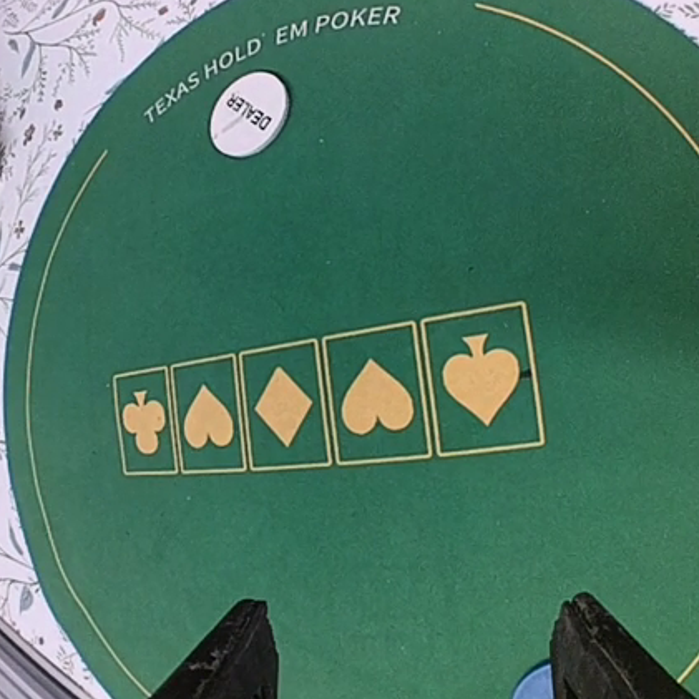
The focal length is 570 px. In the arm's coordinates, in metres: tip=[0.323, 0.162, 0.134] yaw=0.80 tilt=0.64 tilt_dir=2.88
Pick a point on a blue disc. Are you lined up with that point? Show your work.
Blue disc: pixel (533, 696)
Going straight down, the gripper lands at: (521, 502)
Offset right in the image ≈ 0.007 m
Offset up in the image ≈ -0.086 m
Image right, in the arm's axes = (cos(yaw), sin(yaw)) = (cos(0.80), sin(0.80)) = (0.697, 0.717)
Image up, in the arm's axes = (-sin(yaw), cos(yaw)) = (-0.717, 0.697)
Move = offset right × image right + offset up × image up = 0.007 × (0.697, 0.717) + (-0.086) × (-0.717, 0.697) = (0.067, -0.055) m
Goal = tip + move = (0.323, 0.162) + (0.067, -0.055) = (0.390, 0.107) m
Length of the move = √(0.067² + (-0.055)²) = 0.087 m
Lined up (within 0.02 m)? 0.087 ≥ 0.02, so no
